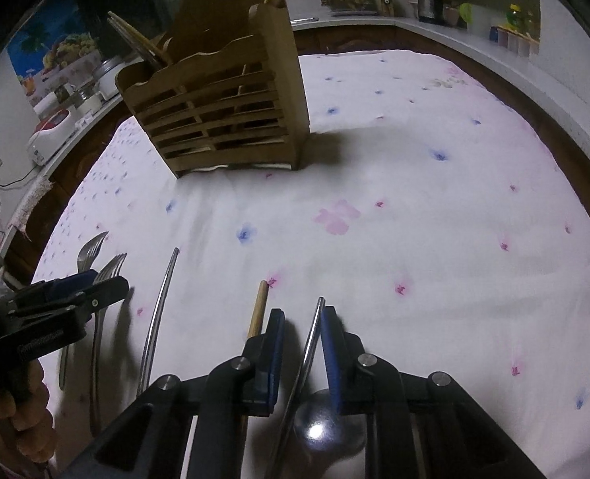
1. Quick one: depth of the surface at (284, 421) (inches)? Round it. Say it as you would aloud.
four inches
2. Quick one: depth of the surface at (154, 217) (inches)? Round it. Say it as you would aloud.
eight inches
3. Quick one: depth of the surface at (234, 369) (inches)? Round it. Say it as you would aloud.
three inches
4. Quick one: depth of the surface at (361, 48) (inches)? Round it. Say it as you would aloud.
thirty-four inches
5. Quick one: depth of the surface at (459, 358) (inches)? Round it. Say it as you would aloud.
four inches
6. Quick one: depth of the surface at (495, 228) (inches)? Round it. Say it as you would aloud.
five inches
